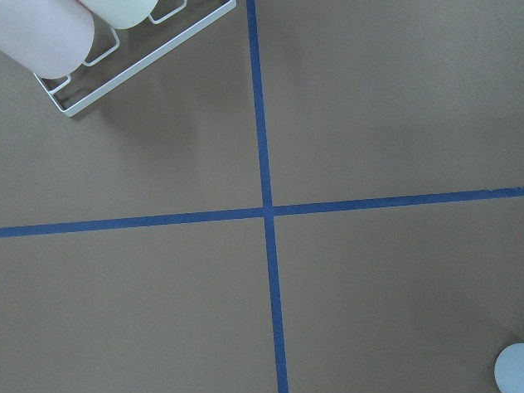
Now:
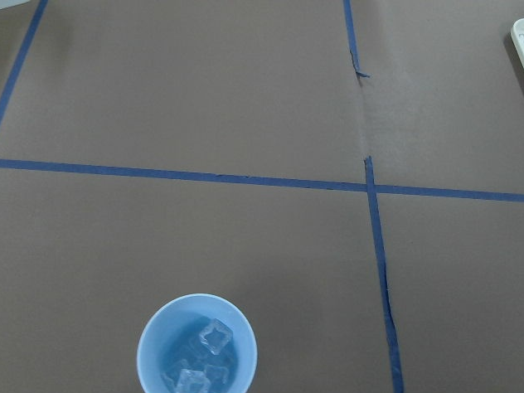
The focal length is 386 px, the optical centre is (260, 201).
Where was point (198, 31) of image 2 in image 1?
[426, 13]
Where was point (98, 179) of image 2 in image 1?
[381, 213]
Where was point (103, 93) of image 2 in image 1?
[353, 113]
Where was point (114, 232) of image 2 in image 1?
[412, 265]
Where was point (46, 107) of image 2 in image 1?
[304, 140]
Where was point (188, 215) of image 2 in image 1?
[474, 238]
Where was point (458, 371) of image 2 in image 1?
out of view
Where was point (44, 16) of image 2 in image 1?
[259, 23]
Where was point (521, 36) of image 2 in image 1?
out of view
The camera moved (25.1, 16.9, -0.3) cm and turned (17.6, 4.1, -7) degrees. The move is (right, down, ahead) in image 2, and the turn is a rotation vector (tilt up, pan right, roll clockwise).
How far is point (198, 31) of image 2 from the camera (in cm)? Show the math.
In image 1: (426, 13)
Lens distortion: small
Corrected for the turn = (426, 13) rotated by (-17.6, -4.1, 7) degrees = (394, 164)
Shift in x = 394 - 198 = 196 px
Pixels from centre = 394 - 260 = 134 px
Depth = (focal length · move right - pixels from centre · move ahead) / shift = (386 · 25.1 - 134 · (-0.3)) / 196 = (9688.6 - (-40.2)) / 196 = 9728.8 / 196 = 49.6 cm
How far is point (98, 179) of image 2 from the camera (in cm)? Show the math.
In image 1: (381, 213)
Lens distortion: small
Corrected for the turn = (381, 213) rotated by (-17.6, -4.1, 7) degrees = (348, 349)
Shift in x = 348 - 98 = 250 px
Pixels from centre = 348 - 260 = 88 px
Depth = (focal length · move right - pixels from centre · move ahead) / shift = (386 · 25.1 - 88 · (-0.3)) / 250 = (9688.6 - (-26.4)) / 250 = 9715 / 250 = 38.9 cm
